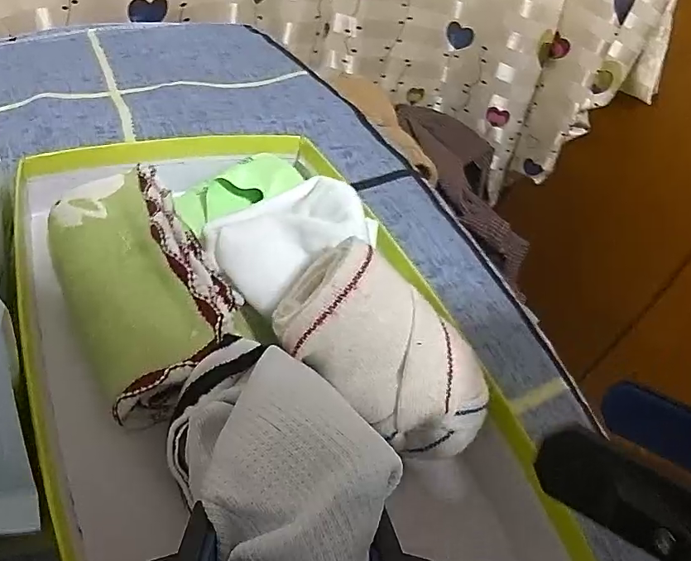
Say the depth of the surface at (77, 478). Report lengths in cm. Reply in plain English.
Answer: Close to 13.9 centimeters.
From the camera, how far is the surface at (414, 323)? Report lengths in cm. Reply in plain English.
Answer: Roughly 16.1 centimeters.
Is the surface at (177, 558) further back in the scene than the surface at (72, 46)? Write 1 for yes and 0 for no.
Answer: 0
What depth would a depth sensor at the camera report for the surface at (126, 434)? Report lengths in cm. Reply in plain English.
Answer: About 15.6 centimeters.
